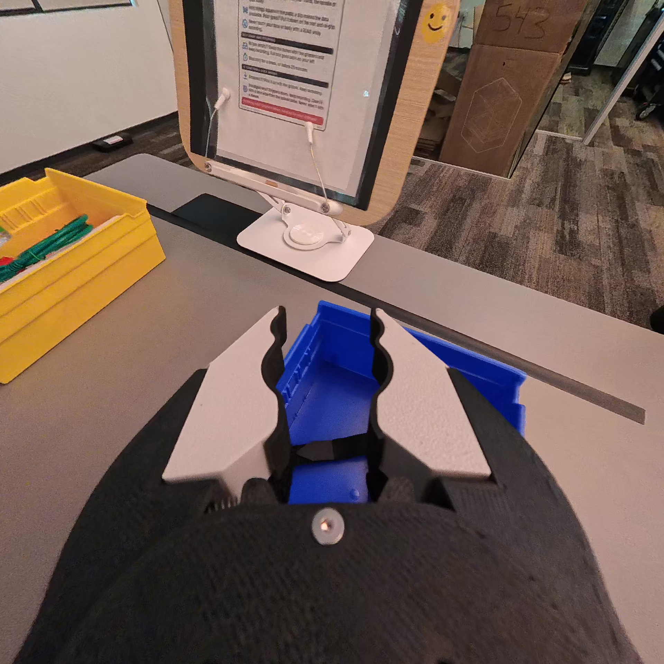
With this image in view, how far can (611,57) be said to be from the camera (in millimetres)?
4182

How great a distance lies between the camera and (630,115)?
3.26 m

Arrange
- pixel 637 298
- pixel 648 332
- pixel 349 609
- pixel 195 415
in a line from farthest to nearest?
pixel 637 298 > pixel 648 332 > pixel 195 415 > pixel 349 609

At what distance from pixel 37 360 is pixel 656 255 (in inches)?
107.97

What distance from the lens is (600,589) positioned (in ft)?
0.15

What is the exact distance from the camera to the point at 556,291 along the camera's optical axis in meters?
1.49

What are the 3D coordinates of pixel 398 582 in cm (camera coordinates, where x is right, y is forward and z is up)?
(1.0, 4.3, -3.9)

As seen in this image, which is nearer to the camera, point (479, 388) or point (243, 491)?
point (243, 491)

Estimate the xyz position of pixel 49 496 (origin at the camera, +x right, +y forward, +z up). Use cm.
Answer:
(-27.8, 27.5, -16.2)

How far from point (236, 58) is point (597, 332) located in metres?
0.61

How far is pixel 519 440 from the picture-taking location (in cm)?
6.9

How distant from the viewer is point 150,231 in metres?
0.43

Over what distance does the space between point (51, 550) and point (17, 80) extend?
3.12 m

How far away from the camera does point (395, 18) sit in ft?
0.82

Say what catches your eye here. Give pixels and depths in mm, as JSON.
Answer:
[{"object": "blue bin", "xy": [467, 359], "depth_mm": 272}, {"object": "grey bench", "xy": [180, 341], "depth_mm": 385}]

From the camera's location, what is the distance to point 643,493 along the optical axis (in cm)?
29.4

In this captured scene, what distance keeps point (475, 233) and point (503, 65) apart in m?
1.12

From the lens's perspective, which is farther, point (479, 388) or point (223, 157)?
point (223, 157)
